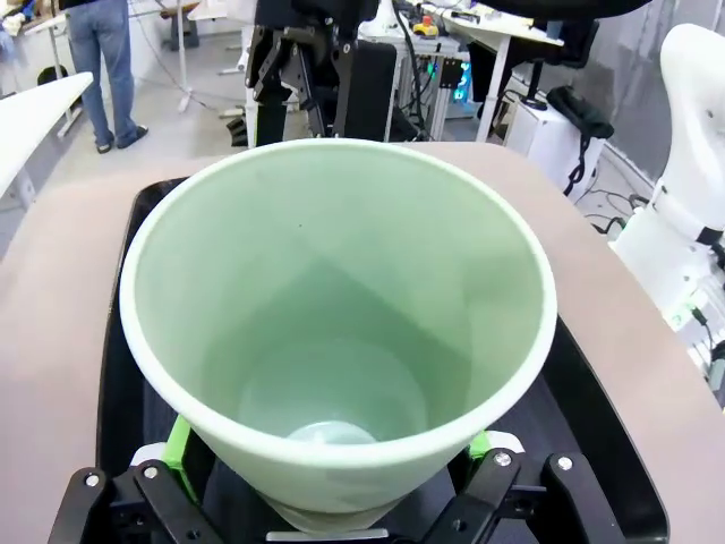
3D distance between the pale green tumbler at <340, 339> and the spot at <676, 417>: 27 cm
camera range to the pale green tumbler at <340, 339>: 15 cm
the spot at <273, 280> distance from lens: 13 cm
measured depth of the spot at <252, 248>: 12 cm
